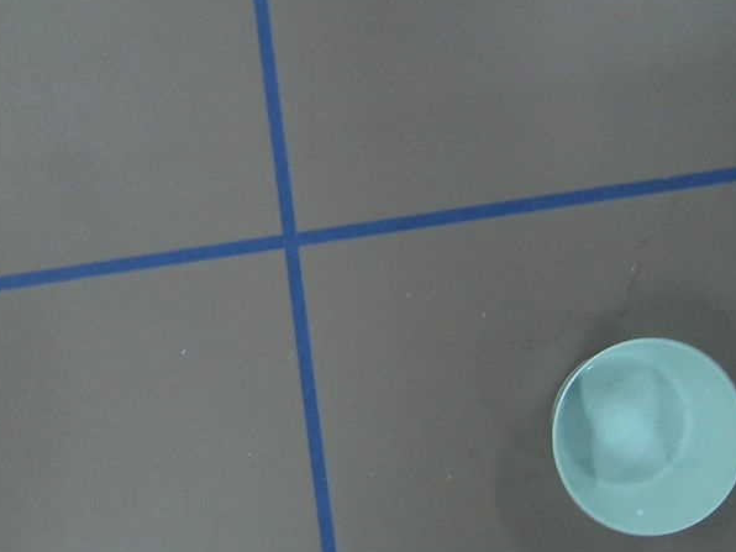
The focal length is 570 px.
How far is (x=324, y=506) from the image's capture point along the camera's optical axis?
399mm

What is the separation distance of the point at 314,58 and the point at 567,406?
303mm

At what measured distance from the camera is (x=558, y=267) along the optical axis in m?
0.40

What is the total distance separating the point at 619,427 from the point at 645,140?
0.20m

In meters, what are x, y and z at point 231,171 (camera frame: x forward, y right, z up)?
(0.410, -0.097, 0.075)

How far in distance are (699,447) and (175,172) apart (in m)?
0.41

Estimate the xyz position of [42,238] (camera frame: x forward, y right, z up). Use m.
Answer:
(0.414, -0.233, 0.027)

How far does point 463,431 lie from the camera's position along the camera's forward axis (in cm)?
39.9

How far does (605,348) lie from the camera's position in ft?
1.31

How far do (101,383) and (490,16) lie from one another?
0.38 meters

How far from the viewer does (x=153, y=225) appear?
1.349 feet

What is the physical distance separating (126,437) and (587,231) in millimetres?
356

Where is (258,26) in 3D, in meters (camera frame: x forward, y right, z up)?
(0.414, -0.078, 0.179)

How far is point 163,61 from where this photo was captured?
1.360 feet

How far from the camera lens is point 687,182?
0.40 meters

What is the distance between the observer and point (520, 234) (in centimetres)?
40.2

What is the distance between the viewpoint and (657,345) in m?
0.38

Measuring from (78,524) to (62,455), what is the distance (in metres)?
0.05
